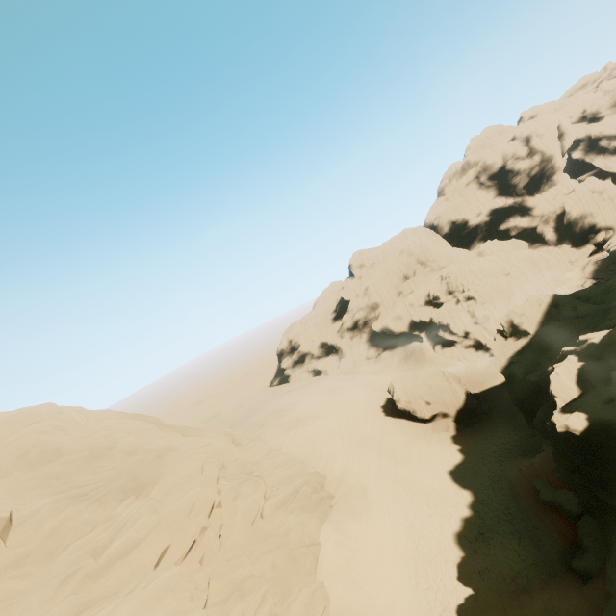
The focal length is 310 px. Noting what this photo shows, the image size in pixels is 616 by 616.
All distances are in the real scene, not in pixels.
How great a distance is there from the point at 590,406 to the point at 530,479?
1241 cm

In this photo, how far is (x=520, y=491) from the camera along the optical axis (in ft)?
77.8

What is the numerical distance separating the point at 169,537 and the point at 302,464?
21.7 meters

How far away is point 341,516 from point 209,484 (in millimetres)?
11739

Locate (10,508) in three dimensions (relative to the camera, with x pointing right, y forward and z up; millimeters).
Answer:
(-13495, 13953, -9091)

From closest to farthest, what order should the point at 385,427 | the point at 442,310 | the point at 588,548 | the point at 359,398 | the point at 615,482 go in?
the point at 615,482, the point at 588,548, the point at 385,427, the point at 359,398, the point at 442,310

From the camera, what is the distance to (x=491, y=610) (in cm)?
1717

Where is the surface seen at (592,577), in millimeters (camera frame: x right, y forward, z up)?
(14789, 16016, -13989)

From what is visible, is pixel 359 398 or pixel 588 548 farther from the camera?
pixel 359 398

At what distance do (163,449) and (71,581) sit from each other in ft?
35.9

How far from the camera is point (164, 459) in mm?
20422

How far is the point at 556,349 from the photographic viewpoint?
24484mm

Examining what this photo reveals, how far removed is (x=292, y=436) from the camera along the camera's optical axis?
42.1m

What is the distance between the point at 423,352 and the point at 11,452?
189ft

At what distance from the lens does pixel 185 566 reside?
46.6 ft

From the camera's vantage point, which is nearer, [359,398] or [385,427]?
[385,427]

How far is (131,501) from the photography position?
616 inches

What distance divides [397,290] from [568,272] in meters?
40.4

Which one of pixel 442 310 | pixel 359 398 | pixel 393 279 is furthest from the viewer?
pixel 393 279

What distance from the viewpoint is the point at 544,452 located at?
24953 mm

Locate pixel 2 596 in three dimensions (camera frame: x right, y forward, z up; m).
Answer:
(-10.81, 10.90, -10.20)

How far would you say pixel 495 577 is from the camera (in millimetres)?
19016

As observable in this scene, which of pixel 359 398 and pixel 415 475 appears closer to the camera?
pixel 415 475
